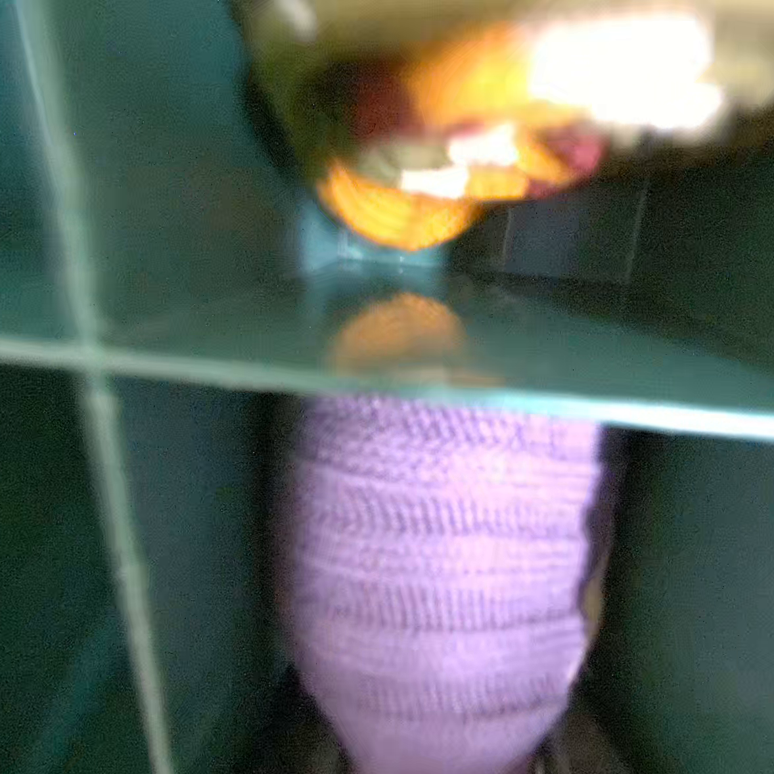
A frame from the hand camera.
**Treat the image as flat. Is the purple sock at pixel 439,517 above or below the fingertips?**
above

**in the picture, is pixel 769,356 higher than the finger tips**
yes

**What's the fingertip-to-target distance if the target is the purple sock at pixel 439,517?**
2.1 inches

